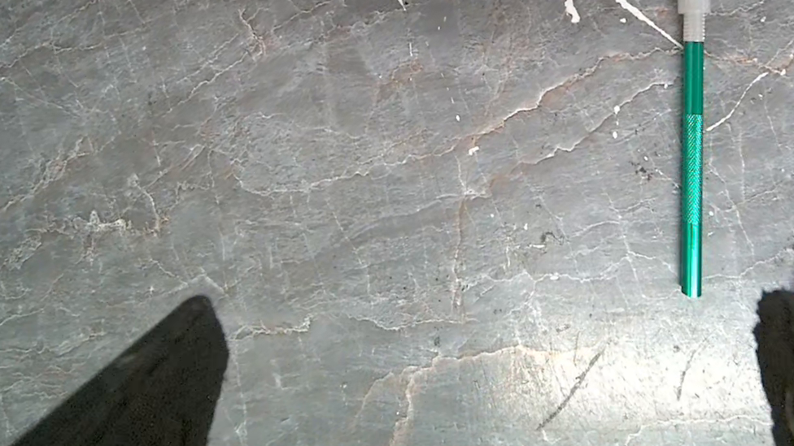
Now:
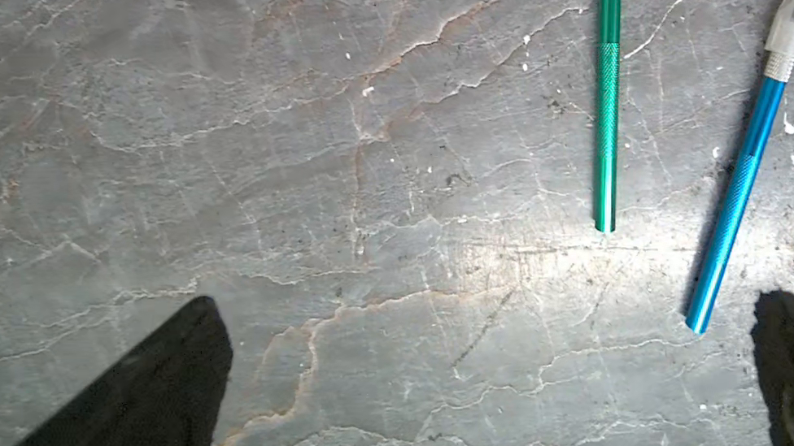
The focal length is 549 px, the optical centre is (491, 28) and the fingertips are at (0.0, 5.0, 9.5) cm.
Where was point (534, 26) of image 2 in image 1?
[624, 98]
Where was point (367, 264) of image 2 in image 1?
[464, 315]
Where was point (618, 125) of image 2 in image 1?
[702, 193]
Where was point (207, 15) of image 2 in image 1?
[341, 78]
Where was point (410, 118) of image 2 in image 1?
[510, 177]
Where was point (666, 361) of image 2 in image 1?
[755, 440]
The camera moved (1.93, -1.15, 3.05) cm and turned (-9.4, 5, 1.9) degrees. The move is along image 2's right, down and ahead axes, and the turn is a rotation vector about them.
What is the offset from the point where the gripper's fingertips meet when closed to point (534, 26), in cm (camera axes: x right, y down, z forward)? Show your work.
Match in image 1: (624, 98)
Lens distortion: small
Without the rotation = (624, 98) rotated by (9.4, -5, -1.9) degrees = (574, 4)
Shift in x = 574 − 534 = 40 px
Pixels from centre = 574 − 491 = 83 px
Depth = (focal length × move right − pixels from centre × move ahead) / shift = (549 × 1.93 − 83 × 3.05) / 40 = (1059.57 − 253.15) / 40 = 806.42 / 40 = 20.2 cm
Right of the camera = (x − centre x) × depth / focal length = (534 − 491) × 20.2 / 549 = 1.6 cm
Down from the camera = (y − centre y) × depth / focal length = (26 − 28) × 20.2 / 549 = -0.1 cm
Offset = (right, down, depth) − fingertips = (1.6, -0.1, 20.2) − (0.0, 5.0, 9.5) = (1.6, -5.1, 10.7) cm
Between the fingers? no
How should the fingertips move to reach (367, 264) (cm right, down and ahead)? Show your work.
Match in image 1: (464, 315)
Lens distortion: small
Without the rotation = (464, 315) rotated by (9.4, -5, -1.9) degrees = (427, 211)
Shift in x = 427 − 367 = 60 px
Pixels from centre = 427 − 491 = -64 px
Depth = (focal length × move right − pixels from centre × move ahead) / shift = (549 × 1.93 − (-64) × 3.05) / 60 = (1059.57 − (-195.2)) / 60 = 1254.77 / 60 = 20.9 cm
Right of the camera ≈ -4.8 cm
Down from the camera ≈ 8.5 cm
Offset = (right, down, depth) − fingertips = (-4.8, 8.5, 20.9) − (0.0, 5.0, 9.5) = (-4.8, 3.5, 11.4) cm
Between the fingers? no
